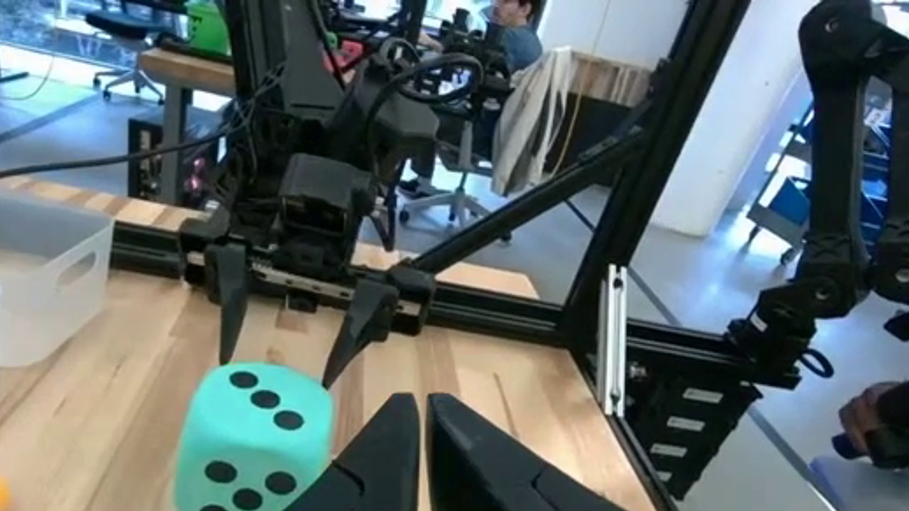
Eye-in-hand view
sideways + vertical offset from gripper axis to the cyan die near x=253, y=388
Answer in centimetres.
The in-plane displacement from the gripper axis to the cyan die near x=253, y=388 amounts to 7.7 centimetres left and 8.5 centimetres down.
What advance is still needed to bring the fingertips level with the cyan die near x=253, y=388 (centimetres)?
Along the gripper's pointing direction, the cyan die near x=253, y=388 lies ahead of the fingertips by 18.2 centimetres.
